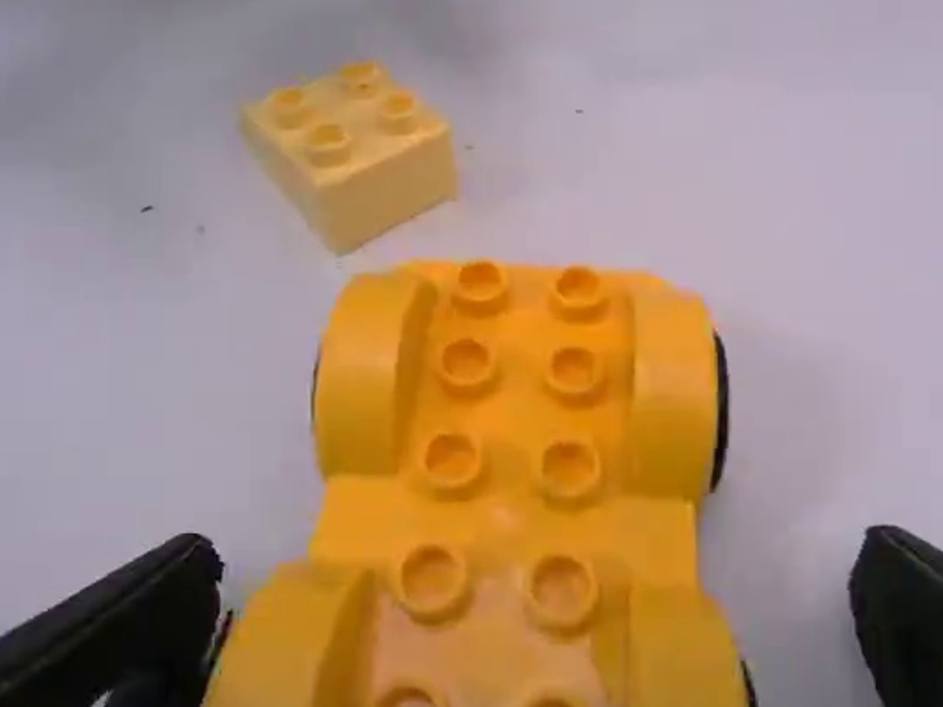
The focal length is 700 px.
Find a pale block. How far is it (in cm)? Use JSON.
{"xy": [357, 146], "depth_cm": 14.3}
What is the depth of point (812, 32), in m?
0.209
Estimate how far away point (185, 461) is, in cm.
12.1
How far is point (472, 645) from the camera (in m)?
0.081
